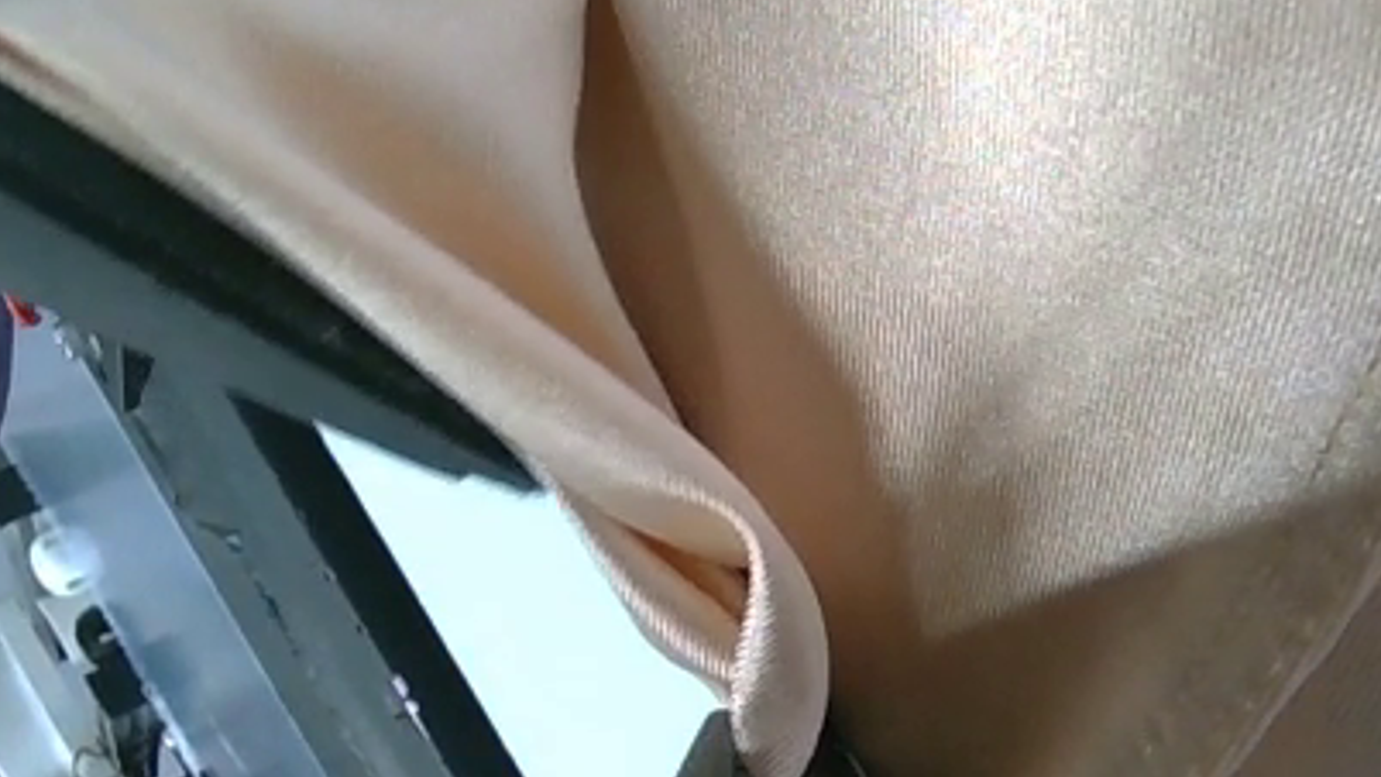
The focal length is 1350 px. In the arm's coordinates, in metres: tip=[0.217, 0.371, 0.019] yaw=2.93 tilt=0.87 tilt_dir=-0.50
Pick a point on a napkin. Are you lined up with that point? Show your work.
Napkin: pixel (1121, 187)
Spot straight below the gripper: (804, 711)
Error right in the image ~ 0.033 m
Error up in the image ~ 0.071 m
Image right, in the arm's axes = (cos(yaw), sin(yaw)) = (cos(2.93), sin(2.93)) = (-0.978, 0.210)
Image up, in the arm's axes = (-sin(yaw), cos(yaw)) = (-0.210, -0.978)
Move = error right * image right + error up * image up = 0.033 * (-0.978, 0.210) + 0.071 * (-0.210, -0.978) = (-0.047, -0.063) m
New position = tip + move = (0.217, 0.371) + (-0.047, -0.063) = (0.170, 0.308) m
Length of the move = sqrt((-0.047)**2 + (-0.063)**2) = 0.079 m
Lined up (within 0.02 m)? 0.079 >= 0.02, so no
